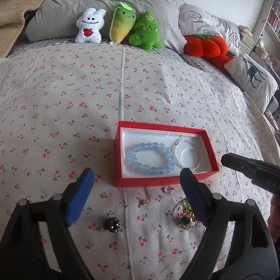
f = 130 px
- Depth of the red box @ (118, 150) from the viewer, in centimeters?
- From where the picture was taken, the red box @ (118, 150) is about 19.1 centimeters away.
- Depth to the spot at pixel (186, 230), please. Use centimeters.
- From the lens, the spot at pixel (186, 230) is about 18.6 centimeters away.
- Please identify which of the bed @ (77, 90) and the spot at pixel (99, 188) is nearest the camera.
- Between the bed @ (77, 90) and the spot at pixel (99, 188), the one that comes first in depth is the spot at pixel (99, 188).
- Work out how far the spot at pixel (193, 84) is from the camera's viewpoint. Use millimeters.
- The spot at pixel (193, 84) appears at a camera distance of 412 millimeters.
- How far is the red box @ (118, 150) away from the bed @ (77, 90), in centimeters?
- The straight-line distance between the red box @ (118, 150) and the bed @ (77, 90) is 19.5 centimeters.
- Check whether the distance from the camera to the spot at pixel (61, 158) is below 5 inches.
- No.
